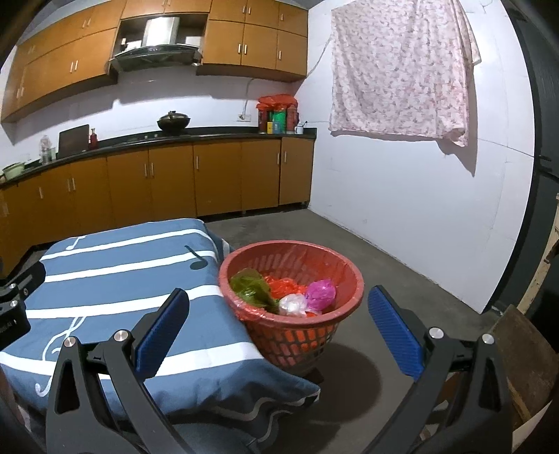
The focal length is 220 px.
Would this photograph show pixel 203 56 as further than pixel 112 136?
No

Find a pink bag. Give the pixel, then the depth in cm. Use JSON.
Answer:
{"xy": [320, 294], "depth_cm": 39.7}

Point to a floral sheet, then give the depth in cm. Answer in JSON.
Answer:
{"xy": [401, 70], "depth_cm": 96.6}

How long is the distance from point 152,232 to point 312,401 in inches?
22.53

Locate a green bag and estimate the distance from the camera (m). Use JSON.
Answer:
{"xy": [249, 288], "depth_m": 0.371}

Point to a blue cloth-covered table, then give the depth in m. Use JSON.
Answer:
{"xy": [115, 279], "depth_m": 0.327}

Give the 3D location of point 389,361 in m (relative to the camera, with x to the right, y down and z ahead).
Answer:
(0.428, 0.526, 0.649)

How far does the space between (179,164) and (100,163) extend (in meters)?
0.694

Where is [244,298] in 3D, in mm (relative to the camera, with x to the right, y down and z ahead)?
(-62, 122, 356)

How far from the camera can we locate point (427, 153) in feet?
3.370

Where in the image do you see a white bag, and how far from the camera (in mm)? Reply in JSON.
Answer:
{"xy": [293, 305], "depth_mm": 444}

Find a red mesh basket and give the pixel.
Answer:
[293,335]

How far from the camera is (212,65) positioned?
1498 mm

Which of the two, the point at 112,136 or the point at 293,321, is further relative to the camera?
the point at 112,136

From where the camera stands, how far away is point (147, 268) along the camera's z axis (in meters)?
0.378

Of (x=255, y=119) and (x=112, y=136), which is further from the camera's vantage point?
(x=255, y=119)

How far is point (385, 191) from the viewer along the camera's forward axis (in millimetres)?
1393

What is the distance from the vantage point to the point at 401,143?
117.9 centimetres

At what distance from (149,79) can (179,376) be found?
2.411 meters

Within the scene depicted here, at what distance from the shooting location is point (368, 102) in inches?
51.82

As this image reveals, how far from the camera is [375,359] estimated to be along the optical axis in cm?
66.9

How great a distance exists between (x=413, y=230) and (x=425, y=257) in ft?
0.655

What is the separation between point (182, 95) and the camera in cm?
172.6
